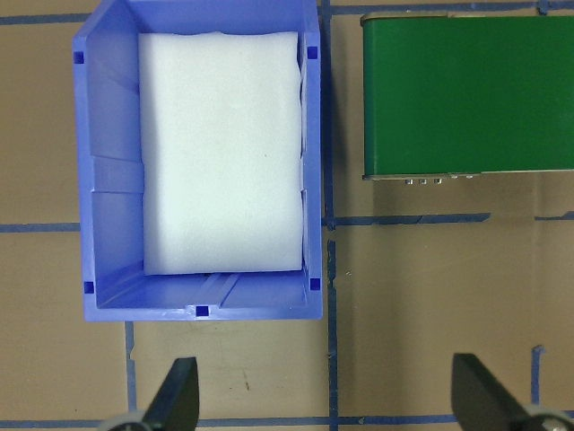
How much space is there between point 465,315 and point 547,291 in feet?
0.322

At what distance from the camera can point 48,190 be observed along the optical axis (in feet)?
1.586

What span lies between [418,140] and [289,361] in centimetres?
29.0

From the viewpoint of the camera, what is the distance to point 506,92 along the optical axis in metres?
0.399

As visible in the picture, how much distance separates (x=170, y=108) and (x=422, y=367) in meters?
0.411

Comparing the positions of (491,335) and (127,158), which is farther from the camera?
(491,335)

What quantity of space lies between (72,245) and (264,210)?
235mm

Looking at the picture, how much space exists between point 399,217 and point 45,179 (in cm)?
41.4

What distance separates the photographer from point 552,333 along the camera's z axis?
1.587 ft

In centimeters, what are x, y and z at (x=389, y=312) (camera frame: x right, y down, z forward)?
(11.6, 11.3, 48.6)

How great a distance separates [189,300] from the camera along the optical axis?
0.363 metres

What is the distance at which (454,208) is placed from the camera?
18.75 inches

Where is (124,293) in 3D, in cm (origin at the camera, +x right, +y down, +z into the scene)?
(-15.7, 7.3, 39.2)

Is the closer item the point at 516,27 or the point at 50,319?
the point at 516,27

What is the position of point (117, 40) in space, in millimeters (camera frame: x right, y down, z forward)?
(-164, -166, 392)

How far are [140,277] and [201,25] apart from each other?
27.1 centimetres

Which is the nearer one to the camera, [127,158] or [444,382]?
[127,158]

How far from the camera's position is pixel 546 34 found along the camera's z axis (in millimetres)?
395

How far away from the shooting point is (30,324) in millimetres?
495

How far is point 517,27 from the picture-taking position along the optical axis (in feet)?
1.297

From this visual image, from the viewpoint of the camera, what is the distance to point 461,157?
0.402 meters
